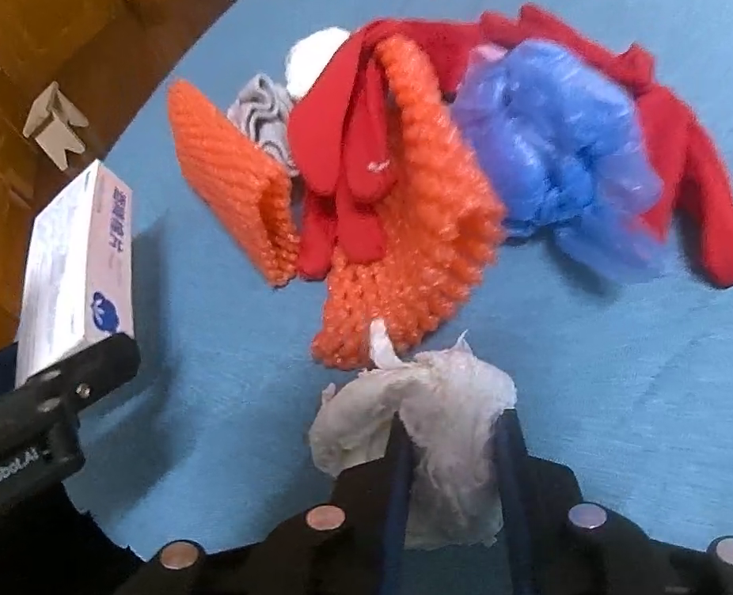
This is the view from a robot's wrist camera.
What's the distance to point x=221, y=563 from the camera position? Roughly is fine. 3 inches
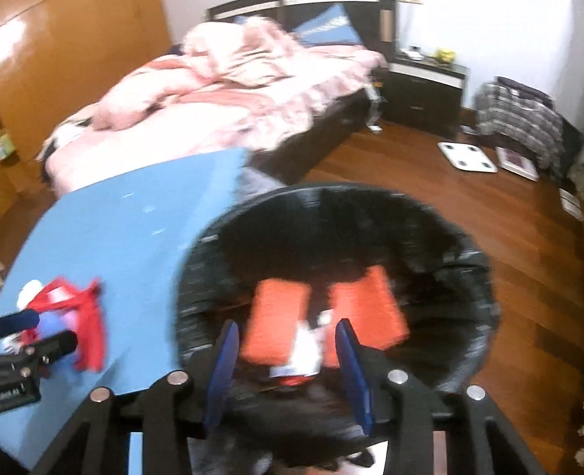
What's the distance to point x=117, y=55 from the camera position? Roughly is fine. 85 inches
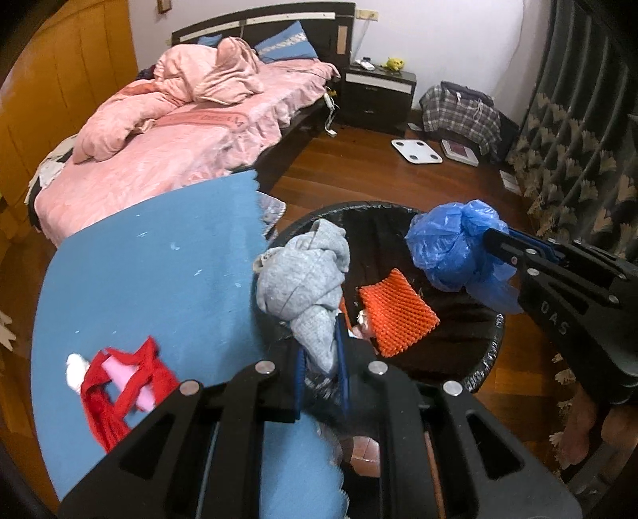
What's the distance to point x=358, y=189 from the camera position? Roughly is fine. 48 inches
